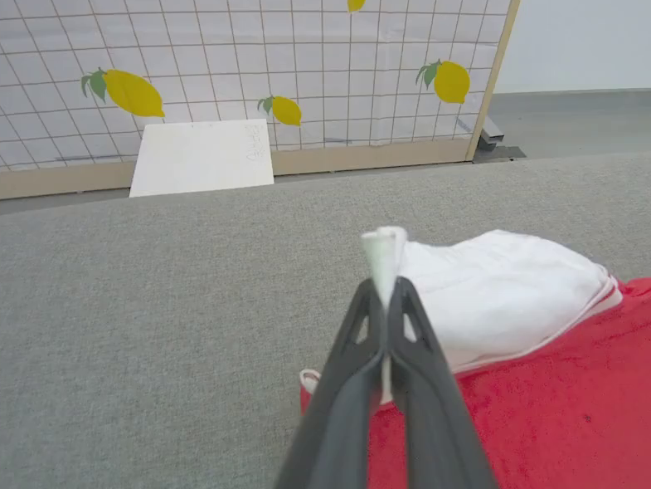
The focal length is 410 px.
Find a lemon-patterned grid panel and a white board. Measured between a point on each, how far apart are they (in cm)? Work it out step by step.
Lemon-patterned grid panel: pixel (172, 53), depth ≈ 60.1 cm
White board: pixel (202, 156), depth ≈ 64.4 cm
Difference in the image plane ≈ 14.7 cm
Depth difference = 64.4 - 60.1 = 4.3 cm
Total distance = √(difference in the image plane² + depth difference²) = √(14.7² + 4.3²) = 15.3 cm
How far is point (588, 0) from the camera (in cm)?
84.6
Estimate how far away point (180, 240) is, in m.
0.273
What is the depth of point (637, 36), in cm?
93.8
